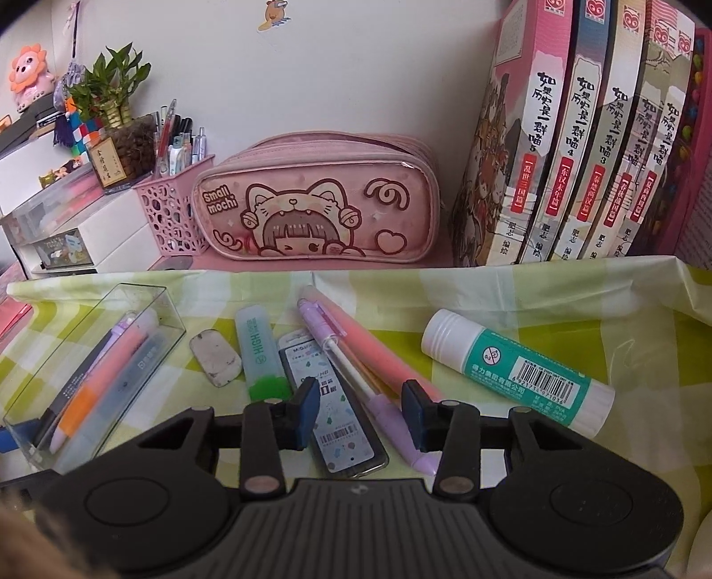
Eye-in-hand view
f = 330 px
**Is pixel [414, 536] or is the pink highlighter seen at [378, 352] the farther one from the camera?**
My answer is the pink highlighter seen at [378, 352].

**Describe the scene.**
A desk covered with a green and white checked cloth holds pens, a glue stick, a worn eraser and a clear container of pens. Behind them are a pink pencil case, a row of books, a pink pen basket and a potted plant. Black gripper parts show along the bottom edge.

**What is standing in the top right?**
A row of books

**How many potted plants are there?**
There is one potted plant.

